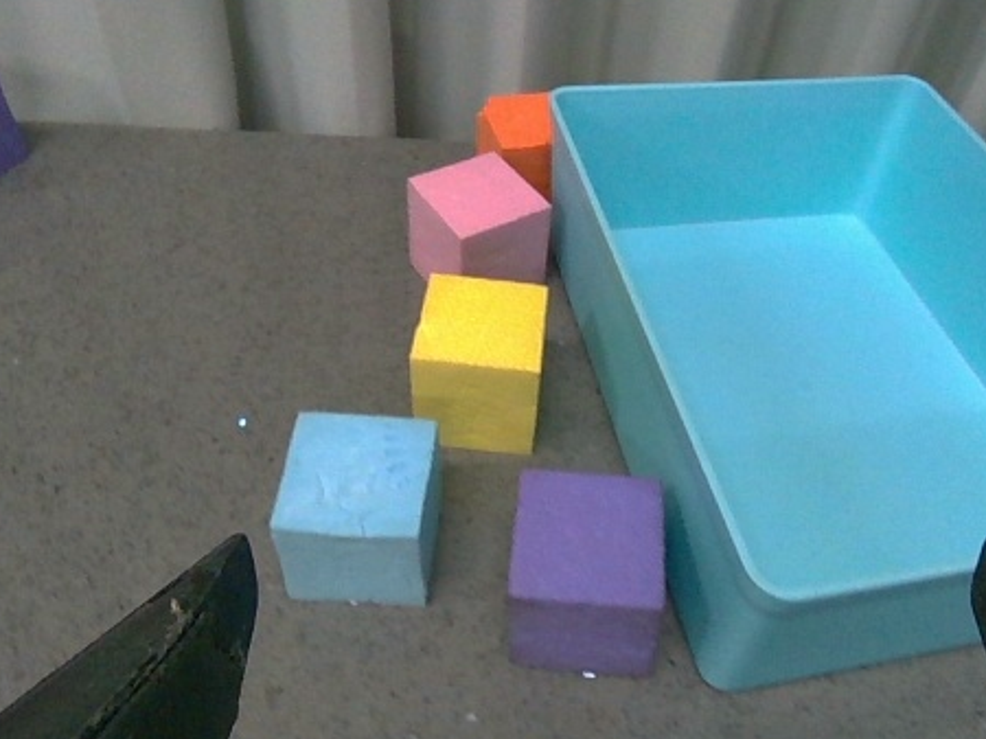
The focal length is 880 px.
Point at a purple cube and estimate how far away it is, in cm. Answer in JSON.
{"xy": [586, 595], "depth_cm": 31.7}
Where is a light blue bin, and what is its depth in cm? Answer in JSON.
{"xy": [868, 362], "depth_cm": 49.5}
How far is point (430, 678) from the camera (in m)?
0.353
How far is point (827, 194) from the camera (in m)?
0.579
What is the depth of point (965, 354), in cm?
49.9
